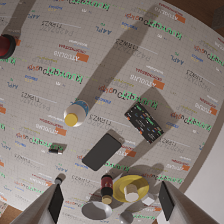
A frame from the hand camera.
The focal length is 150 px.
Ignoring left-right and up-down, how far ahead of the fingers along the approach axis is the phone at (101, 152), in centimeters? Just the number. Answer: 37.0
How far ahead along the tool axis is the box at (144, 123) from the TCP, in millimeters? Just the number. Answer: 358
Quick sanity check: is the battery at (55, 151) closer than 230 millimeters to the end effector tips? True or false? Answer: false
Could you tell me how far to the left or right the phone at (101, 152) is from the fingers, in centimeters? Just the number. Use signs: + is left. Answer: 2.3
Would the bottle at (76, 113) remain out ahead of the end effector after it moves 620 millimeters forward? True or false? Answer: false
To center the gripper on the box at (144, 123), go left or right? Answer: right
